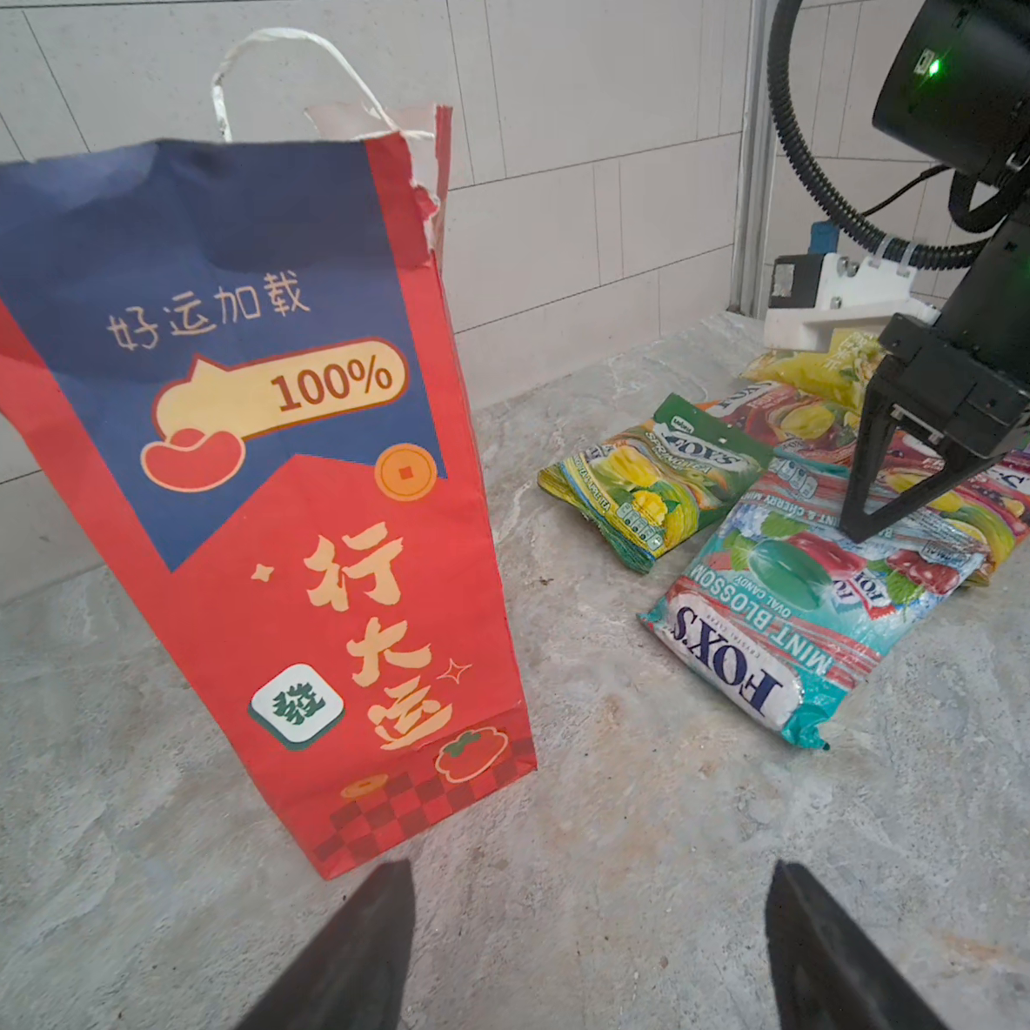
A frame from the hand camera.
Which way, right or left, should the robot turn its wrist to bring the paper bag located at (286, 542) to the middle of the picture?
left
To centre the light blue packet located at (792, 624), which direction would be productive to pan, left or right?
right
